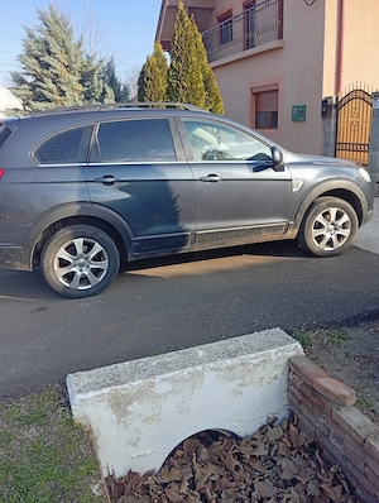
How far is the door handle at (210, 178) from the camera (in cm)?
381.3
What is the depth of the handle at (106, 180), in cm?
355.2
